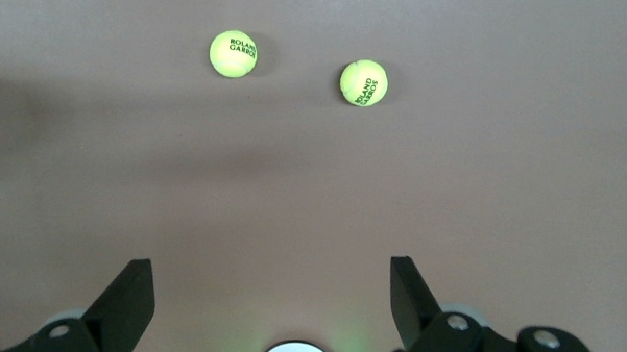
Tool tip up/down in camera frame to the yellow-green tennis ball seen at (232, 48): up
forward gap from the gripper tips along the gripper's pointing direction to the yellow-green tennis ball seen at (232, 48) (meters): 0.416
left/right shift for the yellow-green tennis ball seen at (232, 48) (meters; use signs: + is right): -0.078
